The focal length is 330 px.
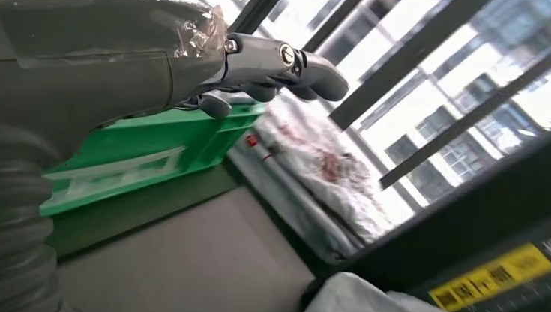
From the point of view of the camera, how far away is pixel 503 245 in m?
0.27

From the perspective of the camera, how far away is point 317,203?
19.36 inches

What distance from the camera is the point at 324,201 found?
492 mm

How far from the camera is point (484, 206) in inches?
10.85

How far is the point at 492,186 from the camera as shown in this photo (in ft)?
0.89

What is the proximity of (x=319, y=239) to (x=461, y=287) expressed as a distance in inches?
8.90

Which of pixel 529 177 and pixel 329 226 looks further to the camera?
pixel 329 226

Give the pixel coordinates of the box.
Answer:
(148, 142)

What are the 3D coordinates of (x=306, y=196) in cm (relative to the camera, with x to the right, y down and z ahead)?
(4.7, 6.2, 49.2)

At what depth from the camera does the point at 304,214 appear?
0.49 metres

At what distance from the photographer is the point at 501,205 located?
27.0cm

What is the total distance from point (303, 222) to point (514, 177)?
0.29 metres

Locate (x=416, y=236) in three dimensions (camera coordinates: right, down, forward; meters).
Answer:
(0.133, 0.076, 0.305)

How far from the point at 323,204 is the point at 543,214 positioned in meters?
0.27

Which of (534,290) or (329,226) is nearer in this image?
(534,290)

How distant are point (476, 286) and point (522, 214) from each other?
74 millimetres

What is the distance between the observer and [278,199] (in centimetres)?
50.5
